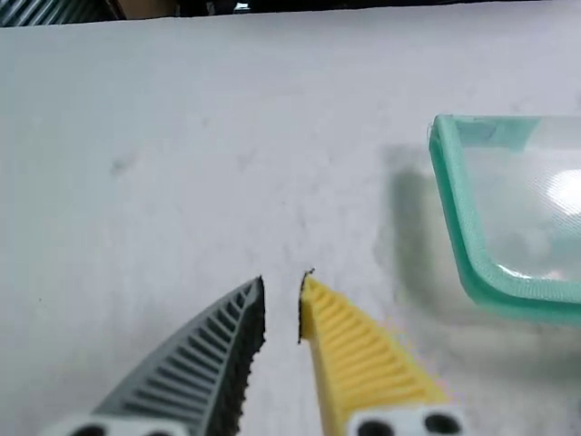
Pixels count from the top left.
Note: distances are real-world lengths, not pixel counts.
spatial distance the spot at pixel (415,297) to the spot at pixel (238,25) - 32.5 cm
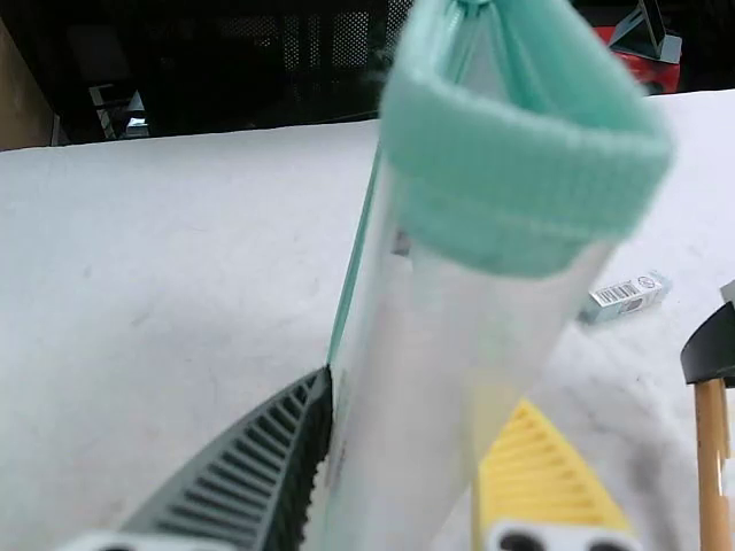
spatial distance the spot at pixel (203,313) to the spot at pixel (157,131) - 39.8 cm
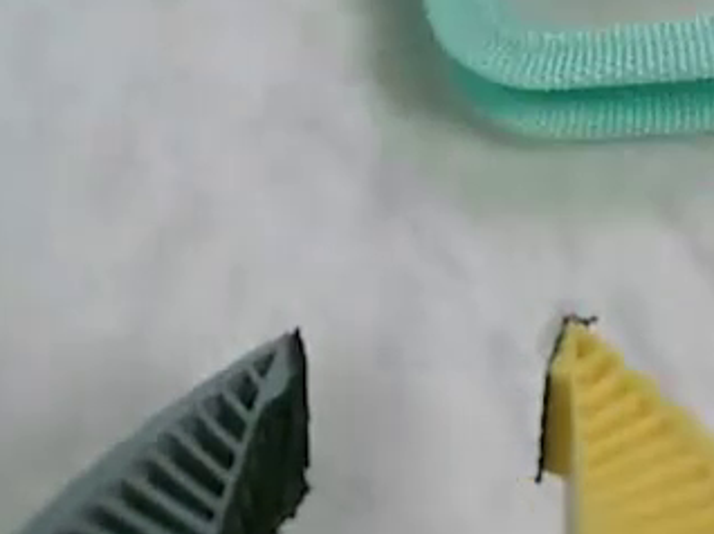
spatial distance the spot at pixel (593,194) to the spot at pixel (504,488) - 5.4 cm
